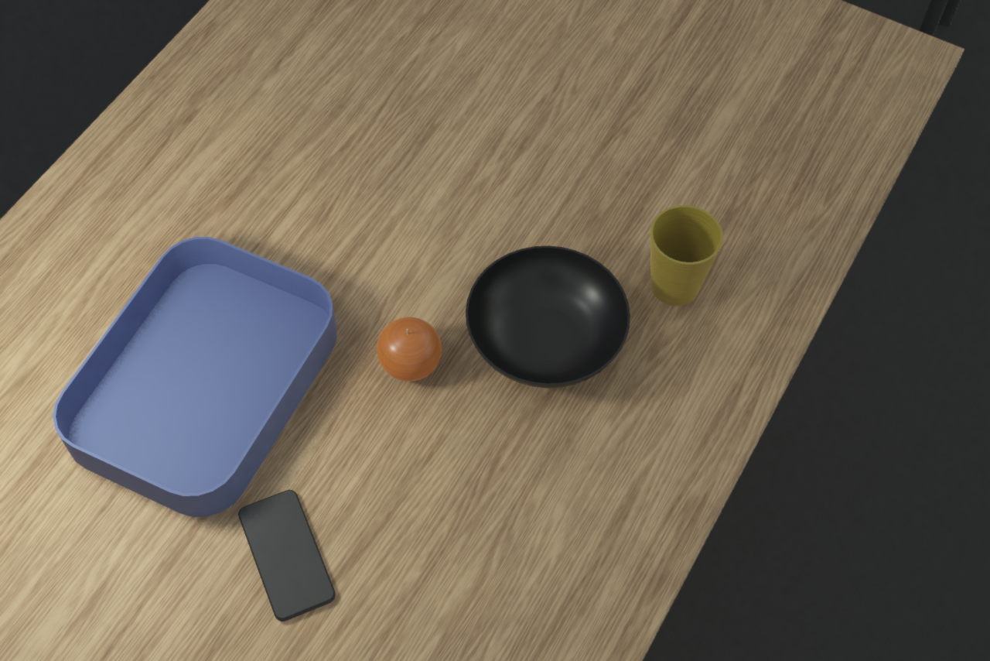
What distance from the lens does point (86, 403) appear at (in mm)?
1588

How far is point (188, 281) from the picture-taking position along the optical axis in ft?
5.51

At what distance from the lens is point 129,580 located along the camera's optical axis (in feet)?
4.84

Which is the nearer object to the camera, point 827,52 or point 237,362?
point 237,362

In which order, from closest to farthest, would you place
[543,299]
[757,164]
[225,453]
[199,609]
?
[199,609] < [225,453] < [543,299] < [757,164]

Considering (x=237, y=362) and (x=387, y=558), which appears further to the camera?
(x=237, y=362)

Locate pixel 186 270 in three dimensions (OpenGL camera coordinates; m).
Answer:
(-0.392, 0.076, -1.689)

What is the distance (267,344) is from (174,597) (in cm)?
33.3

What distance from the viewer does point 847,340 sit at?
96.90 inches

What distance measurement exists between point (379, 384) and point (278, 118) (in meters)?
0.44

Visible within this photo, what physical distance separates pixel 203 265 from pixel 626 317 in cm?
54.3

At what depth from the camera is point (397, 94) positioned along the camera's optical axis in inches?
72.77

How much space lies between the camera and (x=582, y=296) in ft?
5.45

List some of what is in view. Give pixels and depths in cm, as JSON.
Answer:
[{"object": "bin", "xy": [197, 375], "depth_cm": 160.9}, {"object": "cup", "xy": [682, 244], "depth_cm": 166.4}]

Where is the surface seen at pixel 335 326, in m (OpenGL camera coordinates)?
(-0.196, 0.005, -1.627)

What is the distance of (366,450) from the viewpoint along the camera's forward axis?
1.56 metres

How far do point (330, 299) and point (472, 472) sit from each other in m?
0.27

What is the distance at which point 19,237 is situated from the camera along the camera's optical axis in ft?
5.63
